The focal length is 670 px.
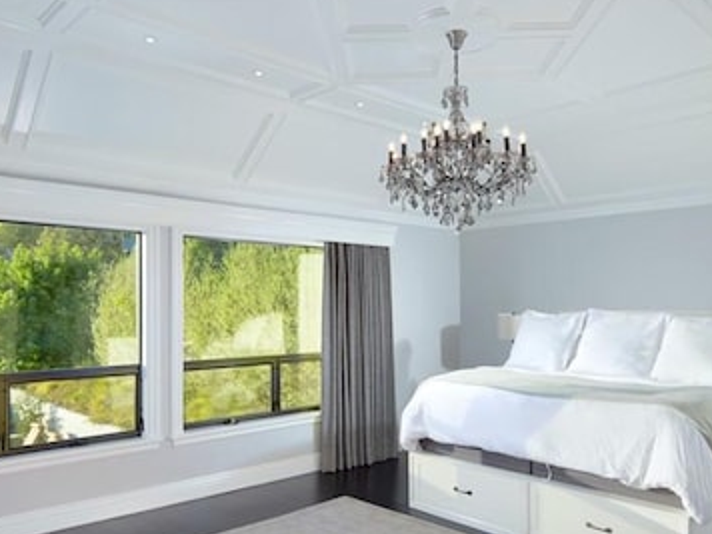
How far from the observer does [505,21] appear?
10.0 feet

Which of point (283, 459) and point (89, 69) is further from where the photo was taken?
point (283, 459)

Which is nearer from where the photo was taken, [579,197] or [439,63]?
[439,63]

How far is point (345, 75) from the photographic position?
3784 millimetres

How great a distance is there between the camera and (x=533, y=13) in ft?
9.77

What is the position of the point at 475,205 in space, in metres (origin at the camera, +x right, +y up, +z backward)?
(0.59, 0.31, -3.29)

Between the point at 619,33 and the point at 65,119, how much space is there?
3.01 metres

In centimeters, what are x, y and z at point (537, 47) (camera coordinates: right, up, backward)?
(93, 112, -337)

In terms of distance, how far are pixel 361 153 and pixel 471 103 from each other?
1.10m

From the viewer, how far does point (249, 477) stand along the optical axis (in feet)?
16.4

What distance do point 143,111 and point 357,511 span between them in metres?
2.83

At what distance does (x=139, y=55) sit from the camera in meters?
3.46

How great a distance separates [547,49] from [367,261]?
2.68 m

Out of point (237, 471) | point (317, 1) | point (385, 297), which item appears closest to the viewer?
point (317, 1)

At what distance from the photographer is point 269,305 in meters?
5.46

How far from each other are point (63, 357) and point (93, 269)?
1.94 ft

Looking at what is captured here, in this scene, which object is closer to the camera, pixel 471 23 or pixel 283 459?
pixel 471 23

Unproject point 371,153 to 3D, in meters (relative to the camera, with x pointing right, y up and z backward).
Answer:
(0.12, 0.88, -5.12)

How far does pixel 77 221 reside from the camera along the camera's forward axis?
4.20 meters

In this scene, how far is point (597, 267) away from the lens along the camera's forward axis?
18.7 feet

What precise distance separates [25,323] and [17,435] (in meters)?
0.67

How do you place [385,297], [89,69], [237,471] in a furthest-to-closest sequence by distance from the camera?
[385,297], [237,471], [89,69]

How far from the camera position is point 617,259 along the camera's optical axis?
18.3 ft
